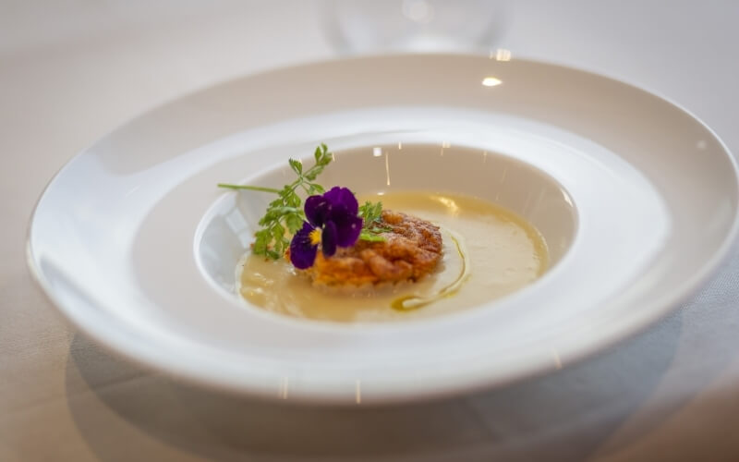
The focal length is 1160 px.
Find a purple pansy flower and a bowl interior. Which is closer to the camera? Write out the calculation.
Purple pansy flower: at (326, 226), depth ≈ 40.6 cm
Bowl interior: at (394, 176), depth ≈ 49.3 cm
Comparison: 40.6 < 49.3
Answer: purple pansy flower
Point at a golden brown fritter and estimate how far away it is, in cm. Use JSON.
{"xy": [383, 256], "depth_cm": 41.1}
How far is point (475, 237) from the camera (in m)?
0.449
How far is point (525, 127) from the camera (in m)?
0.474
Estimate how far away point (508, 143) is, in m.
0.472
